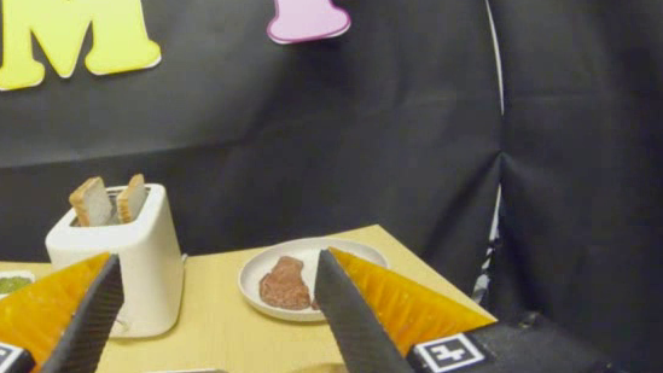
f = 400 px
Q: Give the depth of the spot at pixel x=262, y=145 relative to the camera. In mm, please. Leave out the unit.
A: 708
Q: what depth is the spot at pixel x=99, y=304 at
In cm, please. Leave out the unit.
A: 10.7
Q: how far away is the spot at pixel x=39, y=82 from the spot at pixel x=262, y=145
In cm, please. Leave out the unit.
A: 45.2
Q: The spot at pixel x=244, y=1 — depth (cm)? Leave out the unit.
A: 62.7
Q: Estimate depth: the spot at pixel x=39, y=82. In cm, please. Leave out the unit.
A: 53.8
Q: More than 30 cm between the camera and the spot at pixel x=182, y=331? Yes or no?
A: Yes
